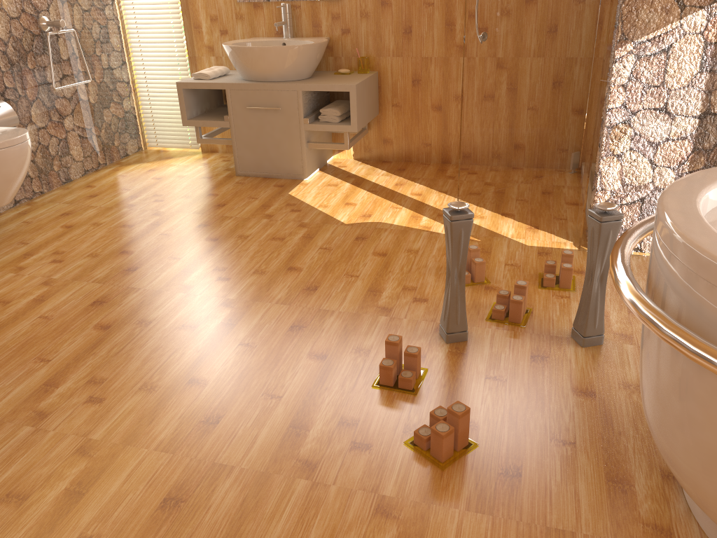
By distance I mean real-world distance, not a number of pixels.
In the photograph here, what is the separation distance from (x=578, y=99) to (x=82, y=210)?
9.36ft

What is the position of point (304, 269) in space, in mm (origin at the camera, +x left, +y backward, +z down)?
(232, -2652, 1)

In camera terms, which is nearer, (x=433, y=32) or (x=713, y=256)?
(x=713, y=256)

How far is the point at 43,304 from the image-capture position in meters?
2.44

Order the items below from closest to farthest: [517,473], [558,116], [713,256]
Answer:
[713,256]
[517,473]
[558,116]

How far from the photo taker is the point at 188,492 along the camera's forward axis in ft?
5.01

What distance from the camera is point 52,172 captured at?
3.72 m

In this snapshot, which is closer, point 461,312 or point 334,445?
point 334,445

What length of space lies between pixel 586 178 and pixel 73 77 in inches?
121

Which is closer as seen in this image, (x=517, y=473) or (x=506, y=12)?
(x=517, y=473)

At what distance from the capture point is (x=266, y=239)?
9.74 feet

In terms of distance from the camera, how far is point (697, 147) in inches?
95.6

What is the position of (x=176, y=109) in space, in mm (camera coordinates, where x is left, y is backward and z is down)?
(1289, -4389, -1126)

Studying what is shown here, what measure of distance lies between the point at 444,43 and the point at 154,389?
2738 millimetres

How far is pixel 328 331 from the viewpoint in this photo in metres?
2.19

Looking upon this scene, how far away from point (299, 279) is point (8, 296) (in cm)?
118

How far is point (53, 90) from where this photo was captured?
3670 mm

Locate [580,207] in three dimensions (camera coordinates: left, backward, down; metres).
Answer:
(-1.01, -2.81, -0.28)

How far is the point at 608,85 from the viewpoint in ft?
7.95

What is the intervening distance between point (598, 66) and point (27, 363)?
245 centimetres

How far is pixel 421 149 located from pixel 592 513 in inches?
115

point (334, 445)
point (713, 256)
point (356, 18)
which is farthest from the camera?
point (356, 18)

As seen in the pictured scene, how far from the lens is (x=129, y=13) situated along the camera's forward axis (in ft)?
13.7
